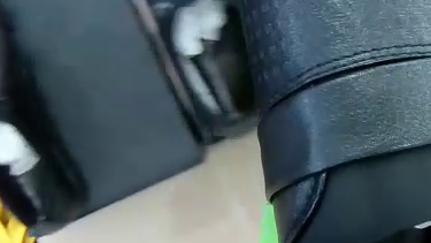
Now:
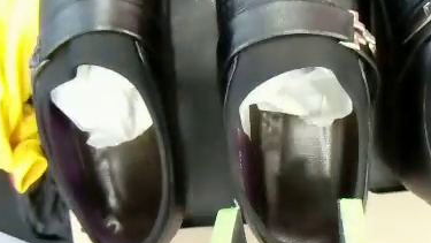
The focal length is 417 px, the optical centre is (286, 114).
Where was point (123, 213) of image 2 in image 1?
[44, 209]
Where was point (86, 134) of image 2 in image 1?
[6, 167]
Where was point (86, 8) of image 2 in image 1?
out of view
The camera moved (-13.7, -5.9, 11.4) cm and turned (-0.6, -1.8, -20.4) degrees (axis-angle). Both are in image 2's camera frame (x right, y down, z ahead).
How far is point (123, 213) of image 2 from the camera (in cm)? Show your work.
Same point in image 1: (44, 209)
Lens distortion: too large to triangulate
Estimated depth ≈ 24.4 cm
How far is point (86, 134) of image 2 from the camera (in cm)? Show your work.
Same point in image 1: (6, 167)
Lens distortion: too large to triangulate
Estimated depth ≈ 22.7 cm
